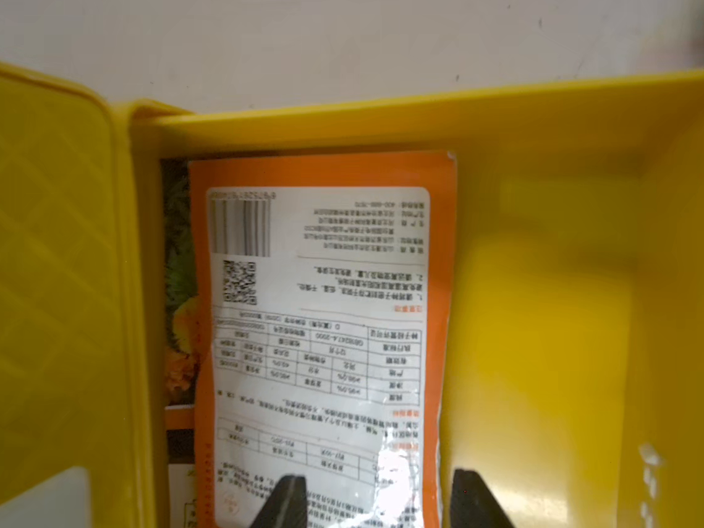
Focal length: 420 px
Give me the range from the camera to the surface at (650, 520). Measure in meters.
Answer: Around 0.106 m.
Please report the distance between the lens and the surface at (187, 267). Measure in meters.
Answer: About 0.187 m.
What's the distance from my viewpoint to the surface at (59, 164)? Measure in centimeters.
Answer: Approximately 9.1 cm.
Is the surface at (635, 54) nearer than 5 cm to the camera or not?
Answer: no
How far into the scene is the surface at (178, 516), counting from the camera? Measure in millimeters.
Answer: The camera is 202 mm from the surface at (178, 516).
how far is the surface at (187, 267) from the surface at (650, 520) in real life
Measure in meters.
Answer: The distance is about 0.182 m.
